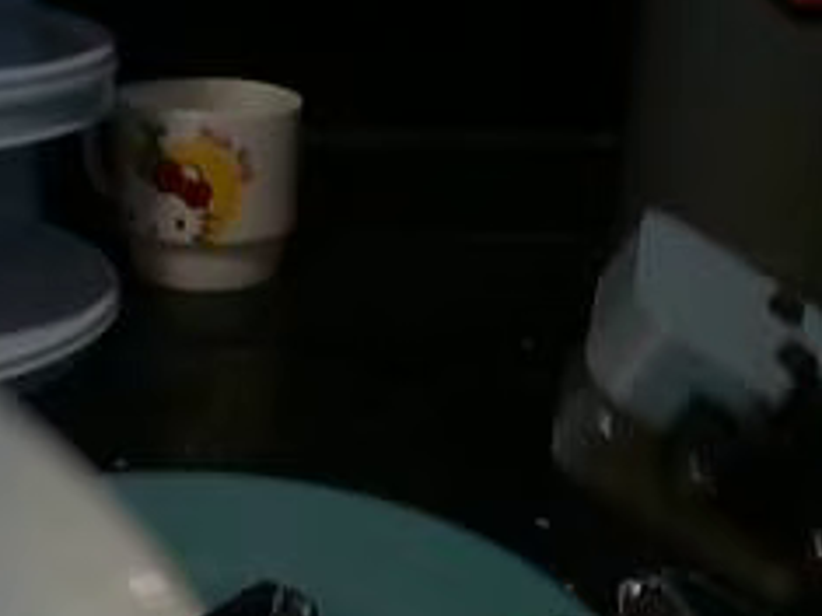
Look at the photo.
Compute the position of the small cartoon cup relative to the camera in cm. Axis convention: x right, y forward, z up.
(-6.8, 60.9, 9.8)
